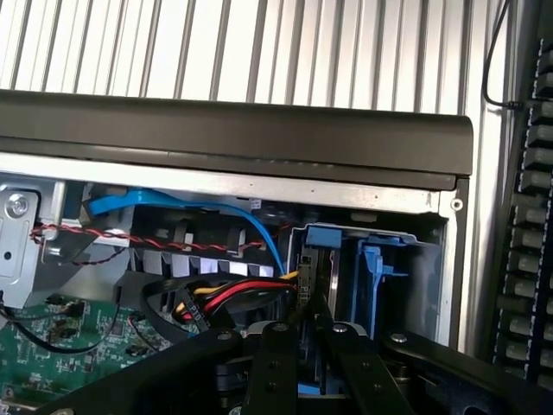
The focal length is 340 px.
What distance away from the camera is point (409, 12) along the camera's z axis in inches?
13.34

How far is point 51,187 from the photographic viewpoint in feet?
0.825

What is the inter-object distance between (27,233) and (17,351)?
0.163 meters

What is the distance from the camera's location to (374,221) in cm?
16.0

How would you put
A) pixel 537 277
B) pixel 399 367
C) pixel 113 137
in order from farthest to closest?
pixel 537 277
pixel 113 137
pixel 399 367

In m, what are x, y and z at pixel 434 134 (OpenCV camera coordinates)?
(0.069, -0.033, 0.147)

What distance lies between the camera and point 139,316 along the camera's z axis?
0.310 m

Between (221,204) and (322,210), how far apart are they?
0.189 feet

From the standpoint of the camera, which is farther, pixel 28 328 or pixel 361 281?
pixel 28 328

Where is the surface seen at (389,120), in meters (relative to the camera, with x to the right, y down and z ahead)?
(0.051, -0.041, 0.152)

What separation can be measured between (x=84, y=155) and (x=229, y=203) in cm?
7.8

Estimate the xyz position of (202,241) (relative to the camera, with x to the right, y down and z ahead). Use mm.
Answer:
(-49, 20, 225)

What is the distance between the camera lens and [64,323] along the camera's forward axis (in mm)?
324

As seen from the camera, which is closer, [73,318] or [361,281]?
[361,281]

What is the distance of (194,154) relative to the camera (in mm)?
162

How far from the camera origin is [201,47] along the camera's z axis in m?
0.363

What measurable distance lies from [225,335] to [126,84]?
0.353 meters

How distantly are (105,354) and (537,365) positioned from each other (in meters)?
0.365

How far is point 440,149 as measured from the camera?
146mm

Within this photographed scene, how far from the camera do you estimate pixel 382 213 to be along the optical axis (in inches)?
6.17

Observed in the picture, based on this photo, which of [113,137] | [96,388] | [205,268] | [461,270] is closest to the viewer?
[96,388]

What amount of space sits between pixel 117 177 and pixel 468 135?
0.164 metres

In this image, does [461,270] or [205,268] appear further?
[205,268]
